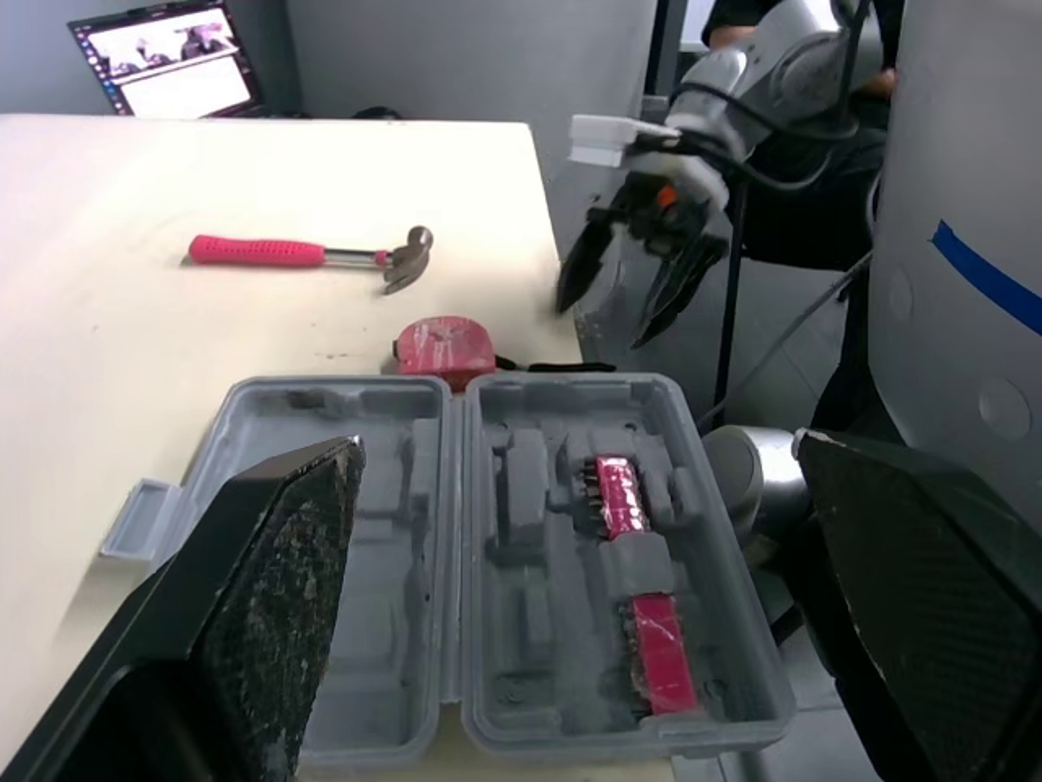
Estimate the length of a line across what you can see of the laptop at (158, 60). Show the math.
Physical size ≈ 24.0 cm
Edges: (86, 62), (245, 58)
Apparent size = √((245 − 86)² + (62 − 58)²) = 159 px
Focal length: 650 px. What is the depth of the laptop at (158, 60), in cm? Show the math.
Depth = focal length × physical size ÷ apparent size = 650 × 24.0 ÷ 159 = 98.1 cm
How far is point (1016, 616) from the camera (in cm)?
6.0
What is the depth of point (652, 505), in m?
0.294
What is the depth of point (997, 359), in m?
0.196
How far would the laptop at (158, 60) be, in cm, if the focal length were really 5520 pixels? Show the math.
Depth = focal length × physical size ÷ apparent size = 5520 × 24.0 ÷ 159 = 833.2 cm
